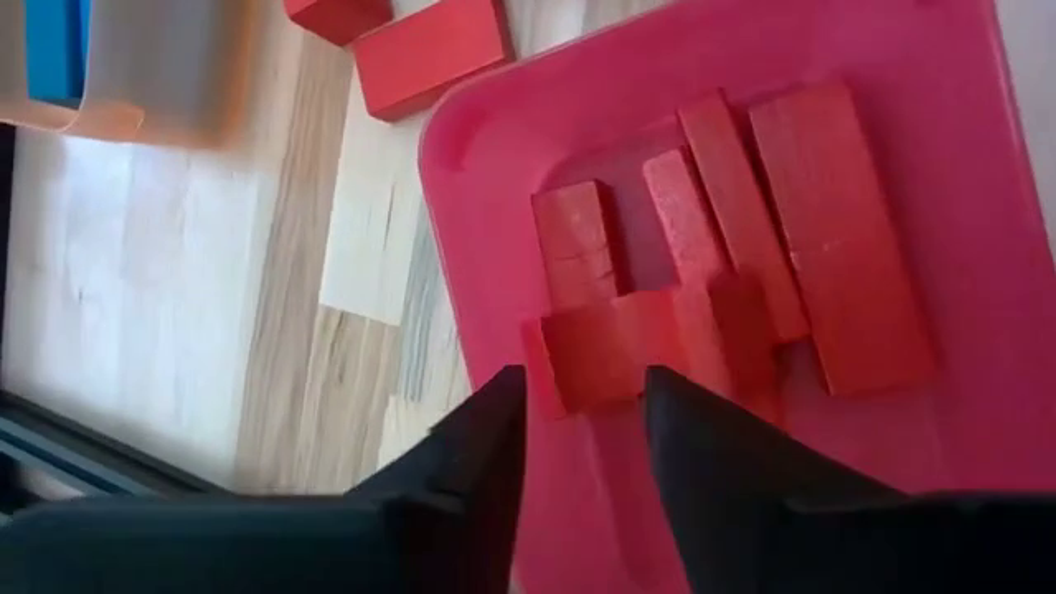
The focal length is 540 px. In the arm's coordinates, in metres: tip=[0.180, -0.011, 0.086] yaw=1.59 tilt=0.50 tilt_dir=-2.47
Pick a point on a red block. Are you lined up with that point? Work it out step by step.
Red block: pixel (609, 345)
Where the gripper would land: (616, 376)
Offset right in the picture ≈ -0.002 m
Offset up in the picture ≈ 0.009 m
Picture right, in the arm's axes = (cos(yaw), sin(yaw)) = (cos(1.59), sin(1.59)) = (-0.019, 1.000)
Picture up, in the arm's axes = (-sin(yaw), cos(yaw)) = (-1.000, -0.019)
Move = offset right × picture right + offset up × picture up = -0.002 × (-0.019, 1.000) + 0.009 × (-1.000, -0.019) = (-0.009, -0.002) m
Goal = tip + move = (0.180, -0.011) + (-0.009, -0.002) = (0.171, -0.013) m
Distance to move = √((-0.009)² + (-0.002)²) = 0.009 m
Lined up (within 0.02 m)? 0.009 < 0.02, so yes
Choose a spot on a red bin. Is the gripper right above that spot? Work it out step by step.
Red bin: pixel (949, 99)
Where the gripper would land: (616, 376)
Offset right in the picture ≈ 0.093 m
Offset up in the picture ≈ 0.080 m
Picture right, in the arm's axes = (cos(yaw), sin(yaw)) = (cos(1.59), sin(1.59)) = (-0.019, 1.000)
Picture up, in the arm's axes = (-sin(yaw), cos(yaw)) = (-1.000, -0.019)
Move = offset right × picture right + offset up × picture up = 0.093 × (-0.019, 1.000) + 0.080 × (-1.000, -0.019) = (-0.082, 0.091) m
Goal = tip + move = (0.180, -0.011) + (-0.082, 0.091) = (0.098, 0.080) m
Distance to move = √((-0.082)² + 0.091²) = 0.122 m
Lined up (within 0.02 m)? 0.122 ≥ 0.02, so no
